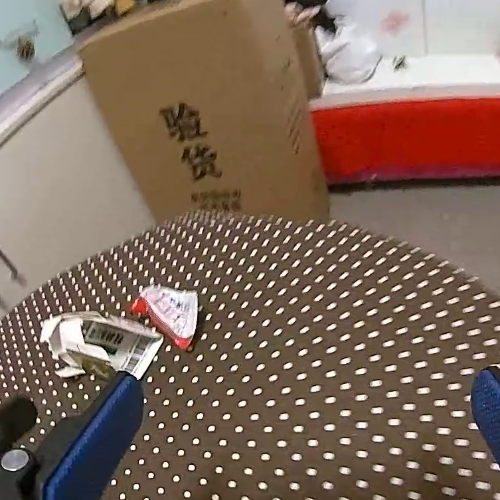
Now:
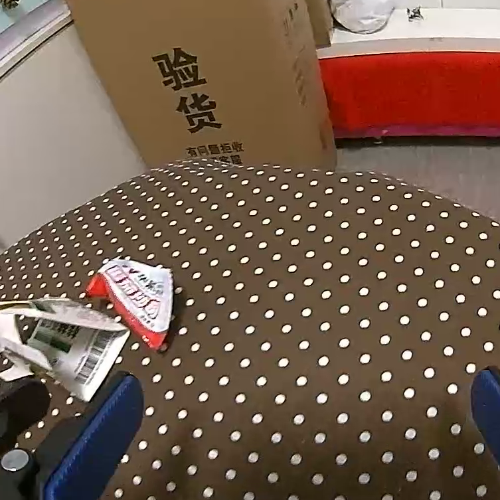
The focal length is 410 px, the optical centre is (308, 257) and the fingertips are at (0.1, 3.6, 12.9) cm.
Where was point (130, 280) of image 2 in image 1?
[163, 301]
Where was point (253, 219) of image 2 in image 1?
[255, 257]
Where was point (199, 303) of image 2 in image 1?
[216, 316]
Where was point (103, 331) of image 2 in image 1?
[144, 337]
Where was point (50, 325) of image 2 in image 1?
[101, 332]
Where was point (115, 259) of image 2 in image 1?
[149, 287]
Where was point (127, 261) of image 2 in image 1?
[159, 287]
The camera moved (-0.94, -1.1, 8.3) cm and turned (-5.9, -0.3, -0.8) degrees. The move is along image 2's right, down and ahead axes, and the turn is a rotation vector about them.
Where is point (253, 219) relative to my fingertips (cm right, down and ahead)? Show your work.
Match in image 1: (255, 257)
Lens distortion: small
Without the rotation = (255, 257) rotated by (5.9, 0.3, 0.8) degrees = (257, 214)
Disparity in y = 214 - 219 = -5 px, too small to triangulate
Depth by eye ≈ 22.0 cm
Right of the camera = (x - centre x) × depth / focal length = (253 - 308) × 22.0 / 410 = -3.0 cm
Down from the camera = (y - centre y) × depth / focal length = (219 - 257) × 22.0 / 410 = -2.0 cm
From the fingertips = (right, down, depth) - fingertips = (-3.0, -2.0, 22.0) - (0.1, 3.6, 12.9) = (-3.1, -5.6, 9.1) cm
Between the fingers? no
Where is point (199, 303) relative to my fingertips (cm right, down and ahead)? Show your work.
Match in image 1: (216, 316)
Lens distortion: small
Without the rotation = (216, 316) rotated by (5.9, 0.3, 0.8) degrees = (219, 272)
Disparity in y = 272 - 303 = -31 px
Pixels from centre = 272 - 257 = 15 px
Depth = (focal length × move down - pixels from centre × move ahead) / disparity = (410 × (-1.1) - 15 × 8.3) / (-31) = (-451 - 124.5) / (-31) = -575.5 / (-31) = 18.6 cm
Right of the camera ≈ -5.1 cm
Down from the camera ≈ 2.2 cm
From the fingertips = (right, down, depth) - fingertips = (-5.1, 2.2, 18.6) - (0.1, 3.6, 12.9) = (-5.2, -1.4, 5.7) cm
Between the fingers? no
